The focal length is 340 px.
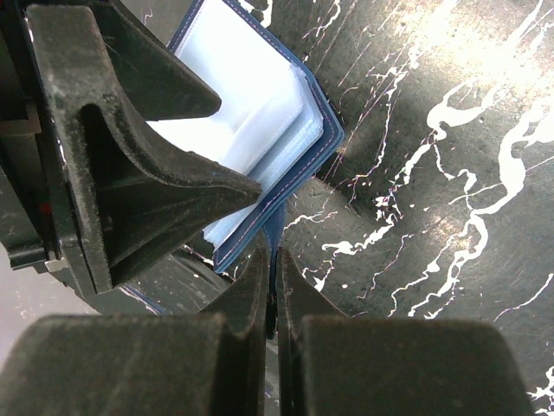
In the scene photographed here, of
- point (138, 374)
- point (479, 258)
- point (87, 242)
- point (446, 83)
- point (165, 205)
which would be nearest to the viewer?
point (138, 374)

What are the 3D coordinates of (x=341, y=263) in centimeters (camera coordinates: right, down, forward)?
(4.4, 3.6, 23.6)

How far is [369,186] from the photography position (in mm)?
211

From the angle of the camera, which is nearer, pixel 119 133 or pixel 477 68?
pixel 119 133

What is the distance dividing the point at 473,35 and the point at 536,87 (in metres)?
0.040

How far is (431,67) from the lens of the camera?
178 millimetres

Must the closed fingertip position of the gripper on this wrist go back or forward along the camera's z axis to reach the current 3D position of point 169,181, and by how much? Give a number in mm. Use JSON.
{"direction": "back", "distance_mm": 53}

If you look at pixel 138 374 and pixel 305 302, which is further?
pixel 305 302

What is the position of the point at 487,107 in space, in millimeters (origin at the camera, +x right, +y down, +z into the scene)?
(110, -55, 176)

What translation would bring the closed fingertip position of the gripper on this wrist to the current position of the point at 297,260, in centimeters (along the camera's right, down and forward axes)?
(1.6, 1.6, 9.7)

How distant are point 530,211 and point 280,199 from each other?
5.58 inches

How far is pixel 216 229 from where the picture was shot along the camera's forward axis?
0.597 ft

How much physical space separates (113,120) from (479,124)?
0.183 meters

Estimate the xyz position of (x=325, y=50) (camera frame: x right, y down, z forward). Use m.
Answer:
(0.027, -0.092, 0.193)

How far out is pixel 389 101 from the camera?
0.627 ft

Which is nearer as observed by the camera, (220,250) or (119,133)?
(119,133)

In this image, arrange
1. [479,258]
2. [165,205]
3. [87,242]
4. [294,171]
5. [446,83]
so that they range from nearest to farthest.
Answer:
1. [87,242]
2. [165,205]
3. [294,171]
4. [446,83]
5. [479,258]

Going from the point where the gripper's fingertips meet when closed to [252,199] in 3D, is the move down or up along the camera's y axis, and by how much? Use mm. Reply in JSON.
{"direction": "up", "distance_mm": 25}

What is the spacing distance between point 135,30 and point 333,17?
0.108 metres

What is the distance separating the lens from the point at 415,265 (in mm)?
218

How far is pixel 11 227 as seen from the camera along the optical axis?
0.327 ft

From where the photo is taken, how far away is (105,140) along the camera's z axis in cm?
8.5

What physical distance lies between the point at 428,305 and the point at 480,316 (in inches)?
1.23

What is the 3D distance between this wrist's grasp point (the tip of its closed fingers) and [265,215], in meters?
0.022

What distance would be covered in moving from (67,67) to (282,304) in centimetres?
6.7

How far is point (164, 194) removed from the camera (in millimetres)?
122

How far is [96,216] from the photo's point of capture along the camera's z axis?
88 millimetres
